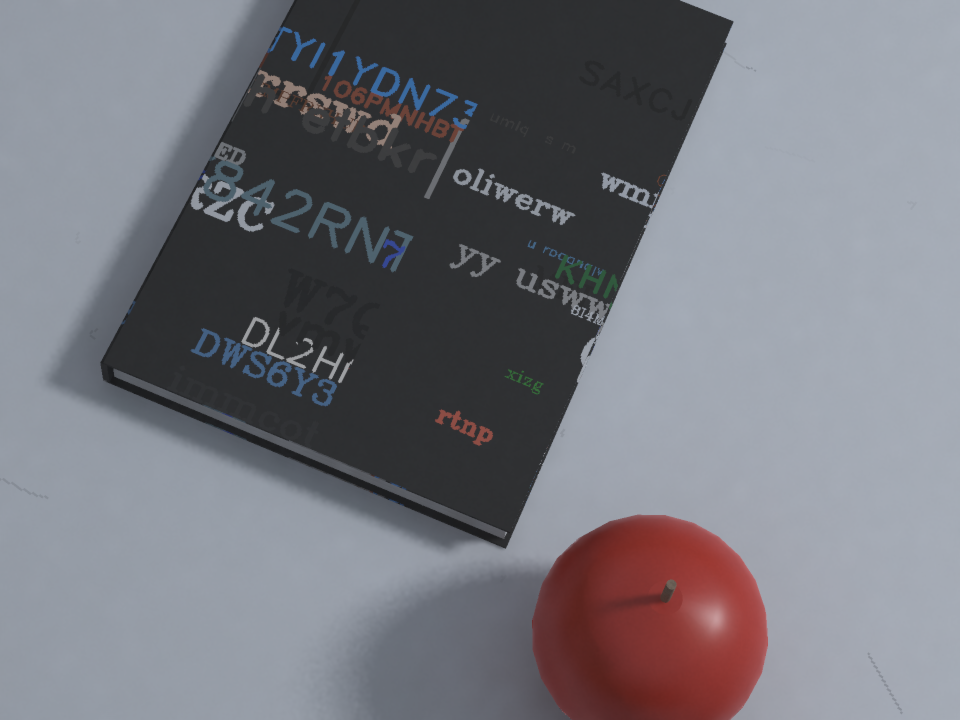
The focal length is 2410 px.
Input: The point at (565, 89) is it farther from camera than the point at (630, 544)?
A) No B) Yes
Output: B
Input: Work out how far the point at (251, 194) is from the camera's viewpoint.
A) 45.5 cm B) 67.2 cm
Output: B
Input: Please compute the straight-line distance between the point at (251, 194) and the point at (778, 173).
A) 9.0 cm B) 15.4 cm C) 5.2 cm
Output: B
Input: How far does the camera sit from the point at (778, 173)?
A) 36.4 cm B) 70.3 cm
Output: B
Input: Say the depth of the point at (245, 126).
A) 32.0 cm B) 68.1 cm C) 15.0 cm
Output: B
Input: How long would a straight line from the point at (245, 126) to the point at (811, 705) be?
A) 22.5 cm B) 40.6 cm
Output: A
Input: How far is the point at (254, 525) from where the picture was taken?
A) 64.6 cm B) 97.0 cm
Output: A
